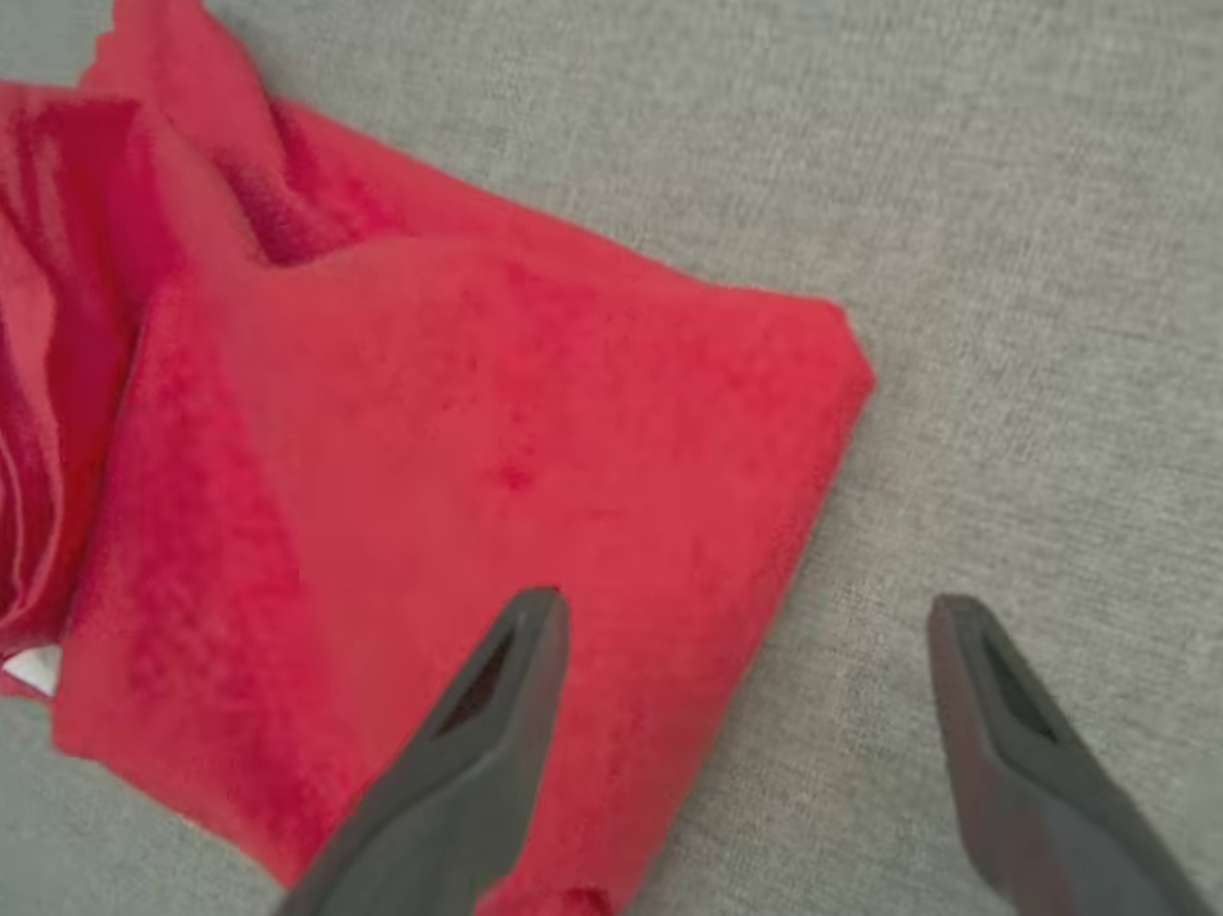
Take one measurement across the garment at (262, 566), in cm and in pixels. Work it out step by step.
Real span: about 14.2 cm
Opposite edges: (148, 794), (456, 180)
Span in pixels = sqrt((456 - 148)^2 + (794 - 180)^2) = 687 px
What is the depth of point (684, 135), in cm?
18.9
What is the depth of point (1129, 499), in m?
0.154
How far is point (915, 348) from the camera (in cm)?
16.8
